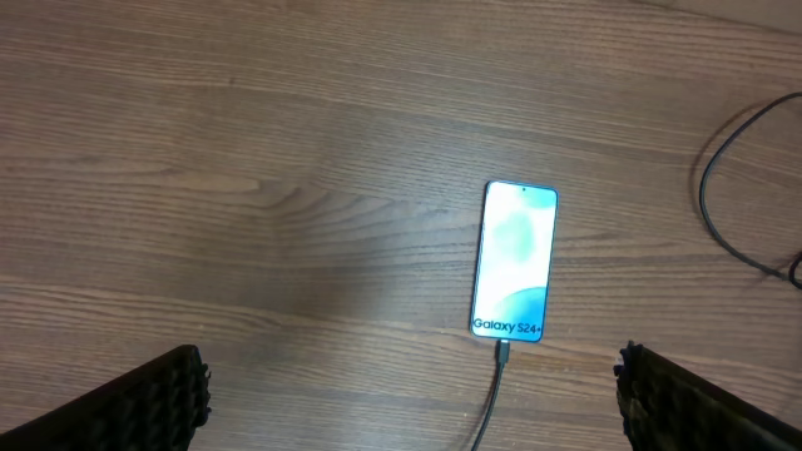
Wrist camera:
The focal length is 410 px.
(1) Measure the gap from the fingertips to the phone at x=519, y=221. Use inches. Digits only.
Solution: 13.4
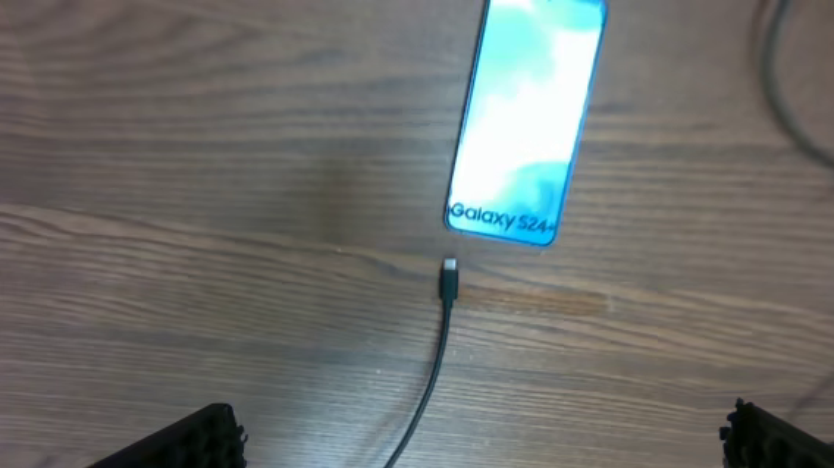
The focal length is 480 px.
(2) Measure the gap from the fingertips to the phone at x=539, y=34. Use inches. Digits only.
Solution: 10.5
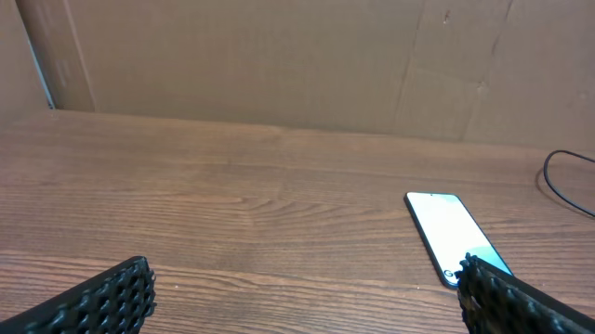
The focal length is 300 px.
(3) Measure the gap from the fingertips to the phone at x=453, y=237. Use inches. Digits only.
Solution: 12.6
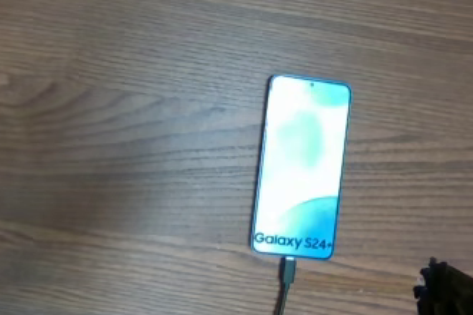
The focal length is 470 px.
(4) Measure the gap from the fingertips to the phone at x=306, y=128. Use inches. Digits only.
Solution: 13.4
